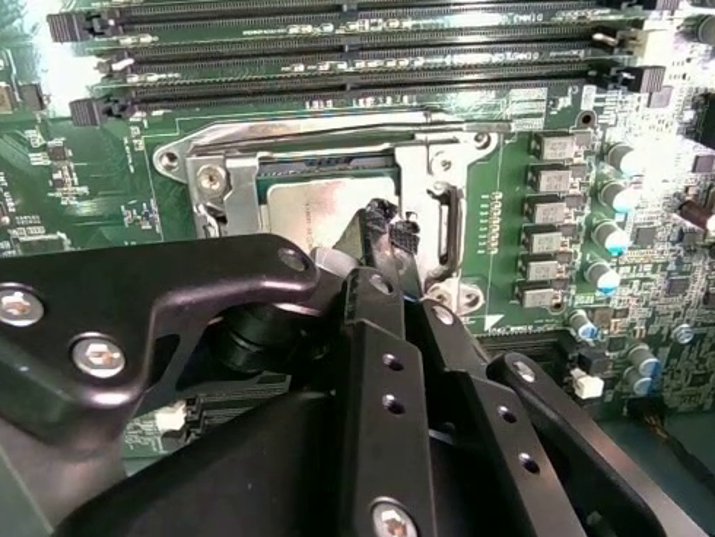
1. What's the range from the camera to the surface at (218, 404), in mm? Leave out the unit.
205
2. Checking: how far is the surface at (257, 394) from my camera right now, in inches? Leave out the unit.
8.0
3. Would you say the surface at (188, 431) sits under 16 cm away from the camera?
no
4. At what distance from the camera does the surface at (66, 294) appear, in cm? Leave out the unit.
7.8
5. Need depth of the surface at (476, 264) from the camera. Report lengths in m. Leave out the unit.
0.196
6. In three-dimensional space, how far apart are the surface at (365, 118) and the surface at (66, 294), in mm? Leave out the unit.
112
